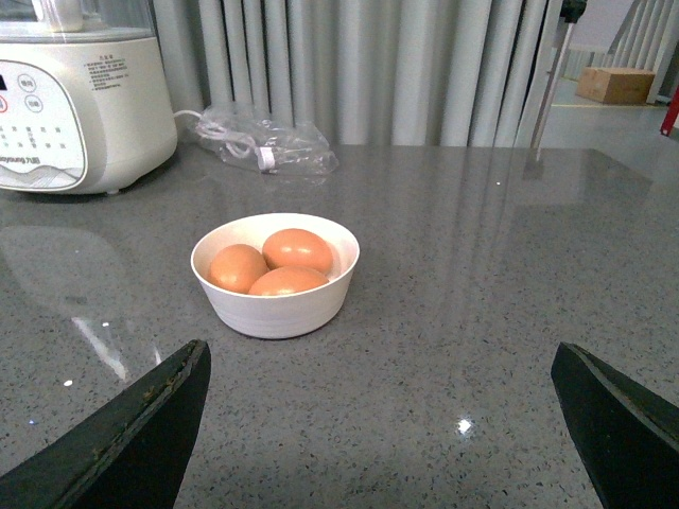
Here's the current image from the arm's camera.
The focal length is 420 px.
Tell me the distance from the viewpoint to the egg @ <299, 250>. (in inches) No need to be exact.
13 in

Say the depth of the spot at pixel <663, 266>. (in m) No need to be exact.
0.38 m

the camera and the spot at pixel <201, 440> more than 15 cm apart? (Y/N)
Y

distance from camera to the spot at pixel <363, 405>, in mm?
244 mm

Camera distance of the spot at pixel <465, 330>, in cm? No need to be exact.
30 cm

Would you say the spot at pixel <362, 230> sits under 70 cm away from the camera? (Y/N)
Y

